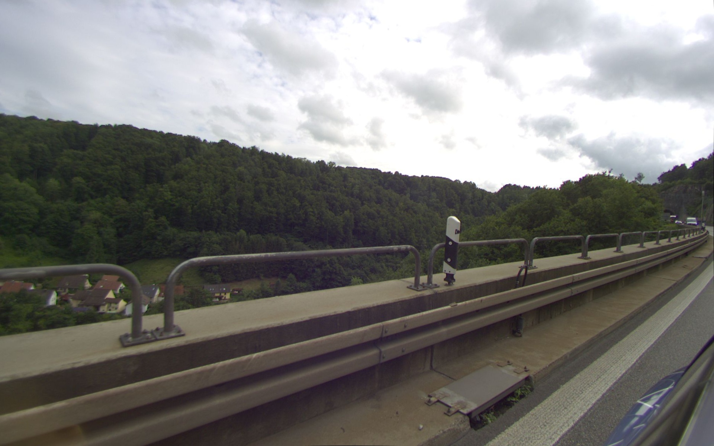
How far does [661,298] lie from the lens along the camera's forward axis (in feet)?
23.7

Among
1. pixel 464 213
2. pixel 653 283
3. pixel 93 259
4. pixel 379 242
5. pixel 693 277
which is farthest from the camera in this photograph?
pixel 693 277

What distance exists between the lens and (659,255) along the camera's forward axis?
9.51 meters

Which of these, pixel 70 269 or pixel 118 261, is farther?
pixel 118 261

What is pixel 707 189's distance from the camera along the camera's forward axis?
3581cm

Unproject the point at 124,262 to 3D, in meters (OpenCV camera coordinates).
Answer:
(-1.14, 0.21, 1.85)

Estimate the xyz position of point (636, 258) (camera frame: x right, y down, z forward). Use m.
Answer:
(5.96, 0.80, 7.74)

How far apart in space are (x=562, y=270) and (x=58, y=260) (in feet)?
19.0

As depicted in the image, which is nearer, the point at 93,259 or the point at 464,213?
the point at 93,259

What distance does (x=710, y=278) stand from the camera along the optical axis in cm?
1002

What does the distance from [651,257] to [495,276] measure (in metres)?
75.5

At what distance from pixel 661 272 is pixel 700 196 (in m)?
37.2

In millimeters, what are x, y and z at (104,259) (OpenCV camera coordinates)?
(-1217, 195, 1815)

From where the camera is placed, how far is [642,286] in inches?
309

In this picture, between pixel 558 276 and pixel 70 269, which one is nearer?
pixel 70 269

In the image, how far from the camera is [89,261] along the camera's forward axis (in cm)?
177

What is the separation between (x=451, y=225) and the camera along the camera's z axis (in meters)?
3.68

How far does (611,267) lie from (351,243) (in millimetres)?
5850

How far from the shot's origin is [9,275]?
1585 millimetres

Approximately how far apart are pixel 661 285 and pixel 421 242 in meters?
7.89

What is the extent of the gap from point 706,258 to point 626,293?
10962mm

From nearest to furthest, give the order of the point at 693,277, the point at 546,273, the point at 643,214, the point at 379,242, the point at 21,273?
the point at 21,273 < the point at 379,242 < the point at 546,273 < the point at 693,277 < the point at 643,214

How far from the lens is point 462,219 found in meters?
3.68
